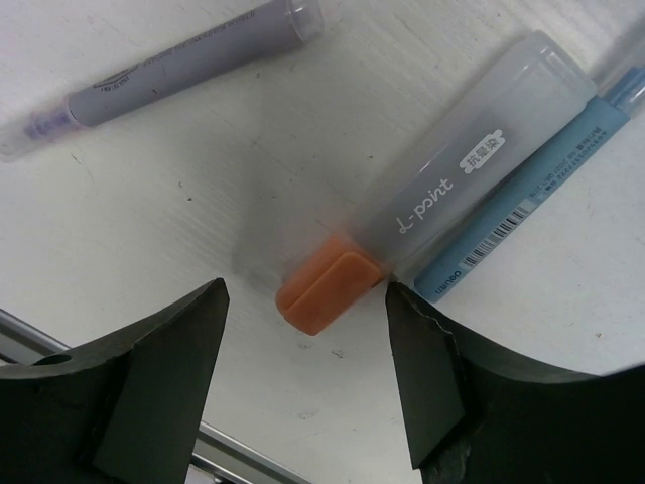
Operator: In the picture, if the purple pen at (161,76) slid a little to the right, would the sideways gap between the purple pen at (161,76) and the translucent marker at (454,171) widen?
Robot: no
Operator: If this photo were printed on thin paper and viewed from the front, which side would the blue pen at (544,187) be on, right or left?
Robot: right
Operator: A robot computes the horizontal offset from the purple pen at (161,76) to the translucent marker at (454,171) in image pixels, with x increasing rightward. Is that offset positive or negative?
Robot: positive
